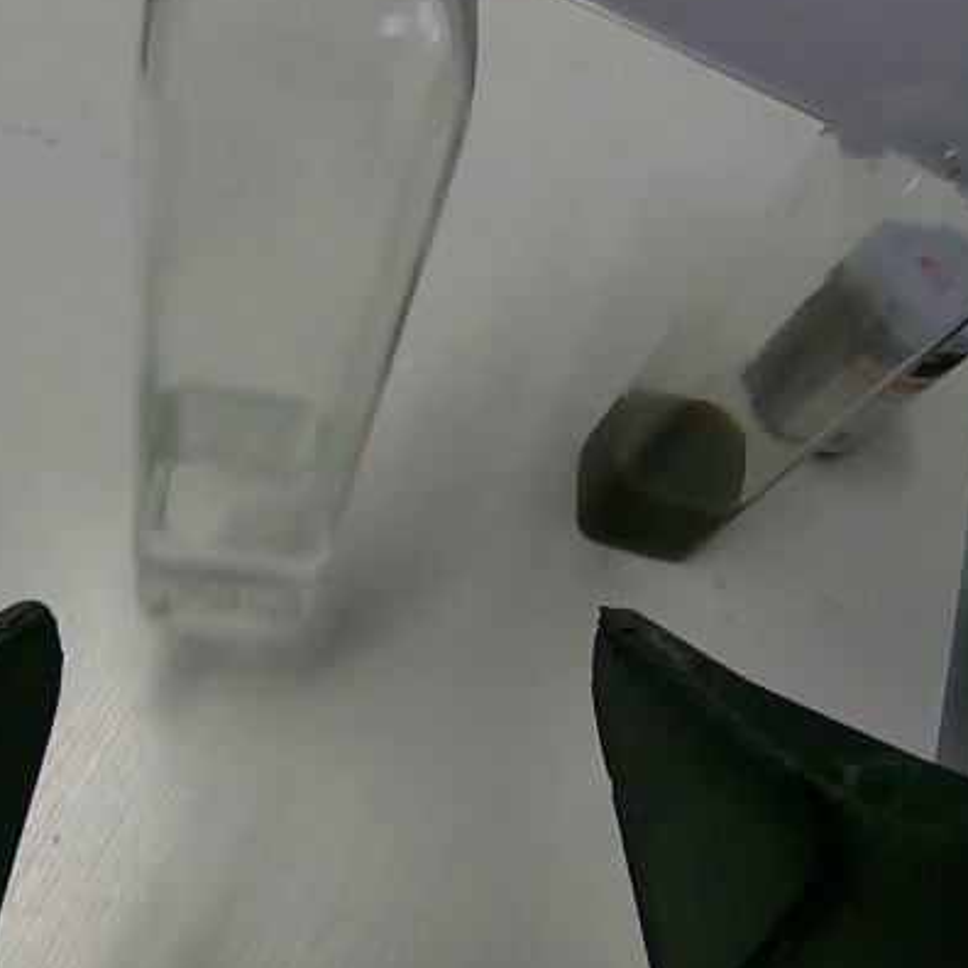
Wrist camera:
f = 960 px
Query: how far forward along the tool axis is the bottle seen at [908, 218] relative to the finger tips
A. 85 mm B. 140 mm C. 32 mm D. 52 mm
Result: B
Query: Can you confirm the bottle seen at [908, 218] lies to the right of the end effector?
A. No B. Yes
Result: B
